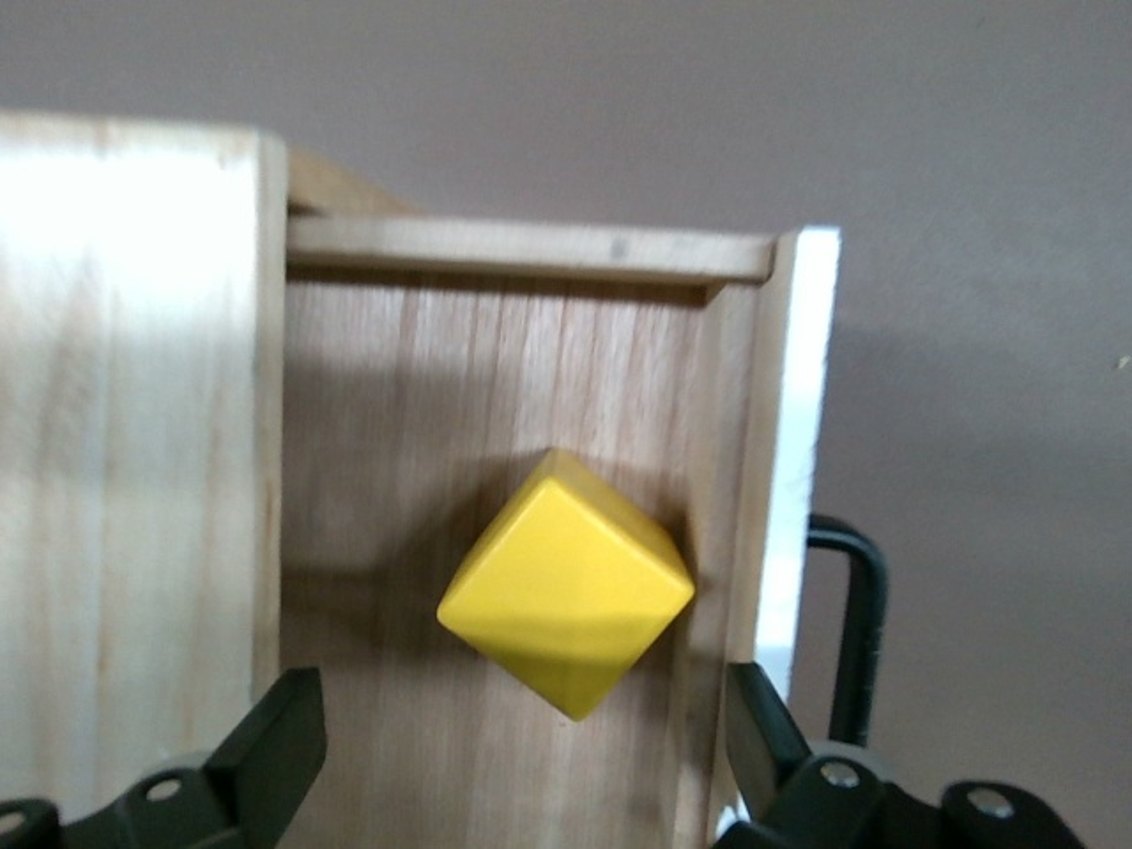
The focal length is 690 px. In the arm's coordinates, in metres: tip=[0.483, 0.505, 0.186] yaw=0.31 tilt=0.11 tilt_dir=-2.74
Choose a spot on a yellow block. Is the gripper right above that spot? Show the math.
Yellow block: pixel (566, 584)
Where the gripper would land: (531, 659)
Gap right in the image: about 0.010 m
Gap up in the image: about 0.020 m
Image right, in the arm's axes = (cos(yaw), sin(yaw)) = (cos(0.31), sin(0.31)) = (0.952, 0.305)
Image up, in the arm's axes = (-sin(yaw), cos(yaw)) = (-0.305, 0.952)
Move = gap right * image right + gap up * image up = 0.010 * (0.952, 0.305) + 0.020 * (-0.305, 0.952) = (0.003, 0.022) m
Target = tip + move = (0.483, 0.505) + (0.003, 0.022) = (0.486, 0.527) m
Distance to move = sqrt(0.003^2 + 0.022^2) = 0.022 m
Lined up (within 0.02 m)? 0.022 >= 0.02, so no
